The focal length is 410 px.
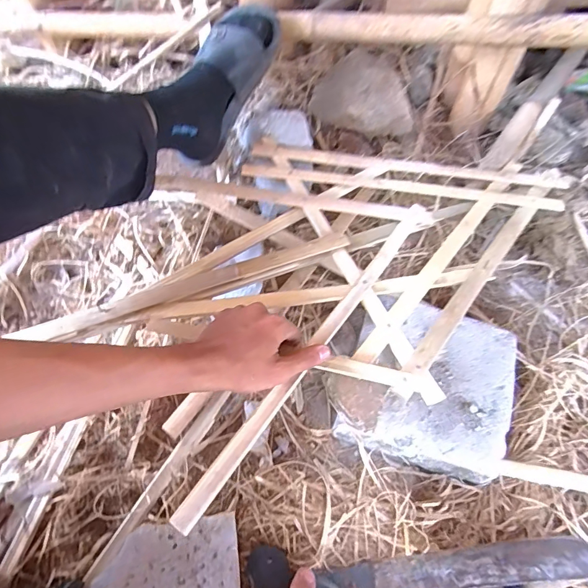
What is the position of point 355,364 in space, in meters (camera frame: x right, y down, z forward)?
(0.068, 0.077, 0.452)

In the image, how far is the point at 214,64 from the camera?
25.02 inches

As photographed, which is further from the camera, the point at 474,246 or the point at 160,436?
the point at 474,246

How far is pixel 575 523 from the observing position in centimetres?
47.9

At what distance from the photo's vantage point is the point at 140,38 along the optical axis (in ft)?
2.717

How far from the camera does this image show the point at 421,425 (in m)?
0.491

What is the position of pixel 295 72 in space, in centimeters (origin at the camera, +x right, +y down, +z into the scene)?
(0.3, -47.4, 88.4)

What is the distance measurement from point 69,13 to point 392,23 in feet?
2.015

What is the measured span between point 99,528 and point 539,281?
0.753 meters

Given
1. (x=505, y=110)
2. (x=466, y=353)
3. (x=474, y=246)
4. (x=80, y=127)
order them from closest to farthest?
(x=80, y=127), (x=466, y=353), (x=474, y=246), (x=505, y=110)

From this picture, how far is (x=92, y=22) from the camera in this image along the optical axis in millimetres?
805

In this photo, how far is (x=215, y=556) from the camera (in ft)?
1.417

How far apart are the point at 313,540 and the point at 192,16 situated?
89.4 centimetres

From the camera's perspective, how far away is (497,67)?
2.415 ft

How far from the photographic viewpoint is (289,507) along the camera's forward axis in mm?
514

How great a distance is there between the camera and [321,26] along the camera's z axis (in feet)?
2.271

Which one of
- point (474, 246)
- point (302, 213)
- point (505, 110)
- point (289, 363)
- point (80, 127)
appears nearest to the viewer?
point (289, 363)

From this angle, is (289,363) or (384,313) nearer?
(289,363)

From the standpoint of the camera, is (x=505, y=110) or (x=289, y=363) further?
(x=505, y=110)

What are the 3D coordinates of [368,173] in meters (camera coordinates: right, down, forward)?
(0.123, -0.199, 0.683)

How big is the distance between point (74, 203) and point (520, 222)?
62.0 cm

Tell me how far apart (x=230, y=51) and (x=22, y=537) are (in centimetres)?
70.8

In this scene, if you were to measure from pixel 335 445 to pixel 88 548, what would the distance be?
320mm
